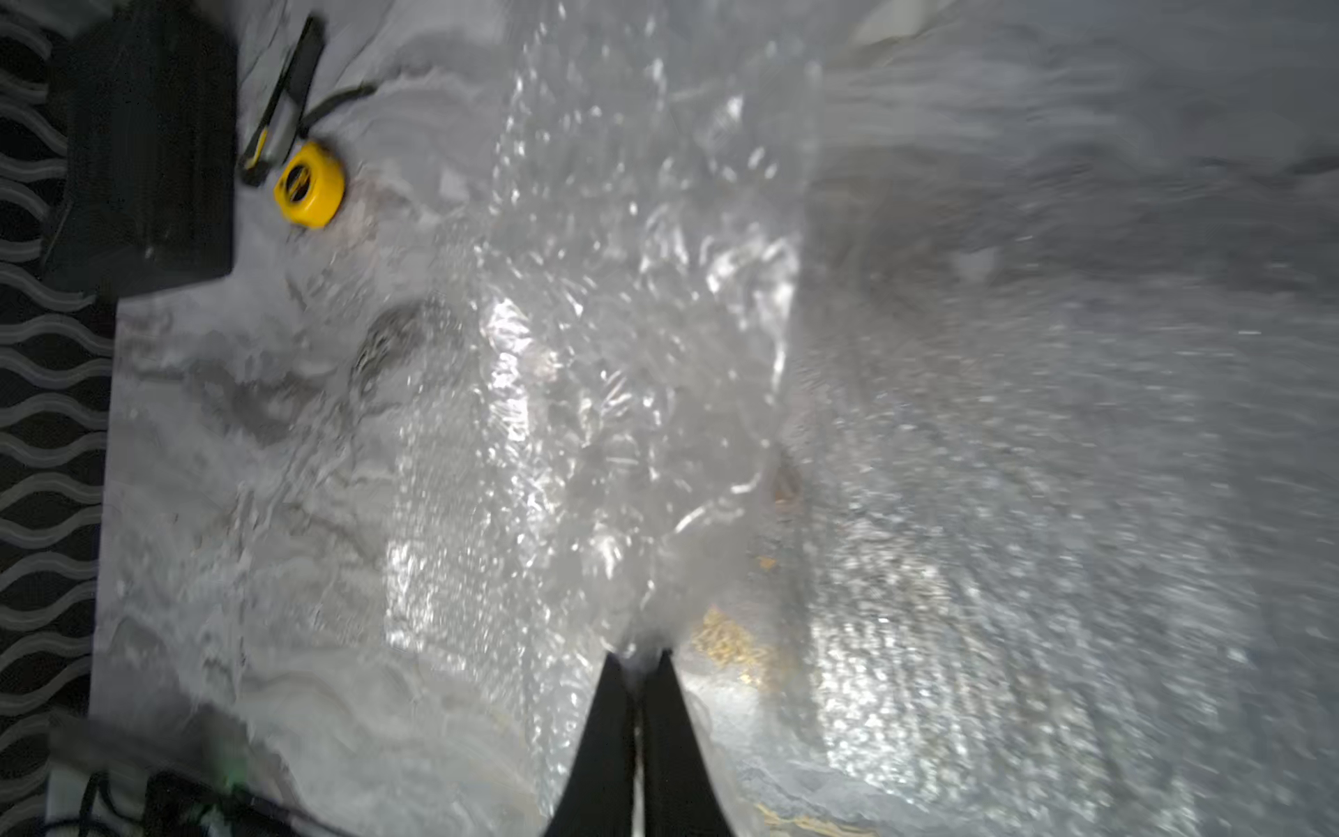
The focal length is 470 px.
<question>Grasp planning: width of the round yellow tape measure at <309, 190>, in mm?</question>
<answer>Probably around 55 mm.</answer>
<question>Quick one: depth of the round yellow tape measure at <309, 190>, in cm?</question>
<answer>The camera is 38.4 cm from the round yellow tape measure at <309, 190>.</answer>
